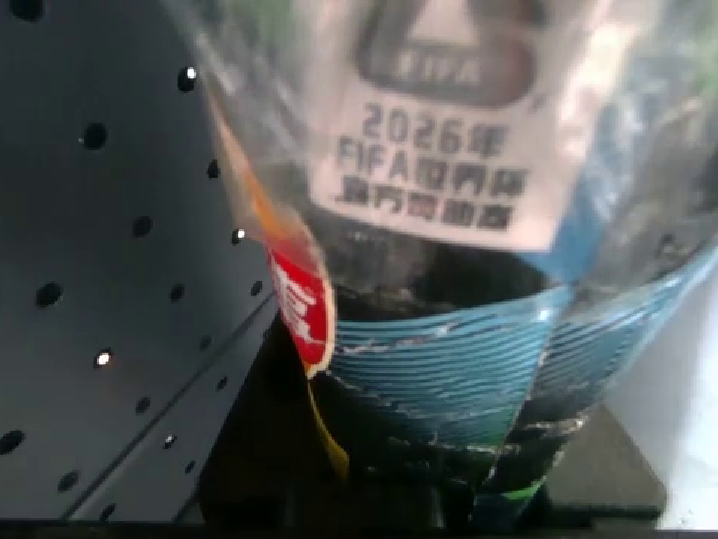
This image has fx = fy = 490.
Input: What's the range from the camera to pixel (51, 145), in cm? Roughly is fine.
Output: 9
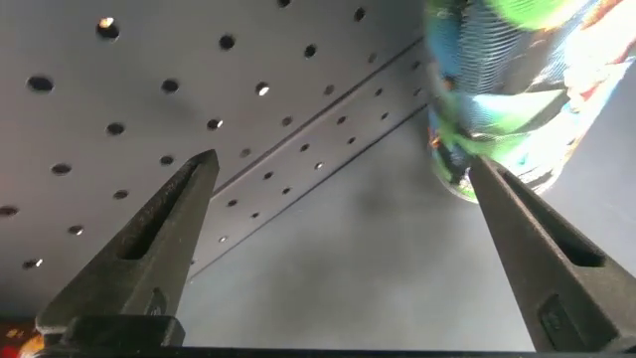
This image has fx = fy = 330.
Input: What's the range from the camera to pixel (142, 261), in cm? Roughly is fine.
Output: 8
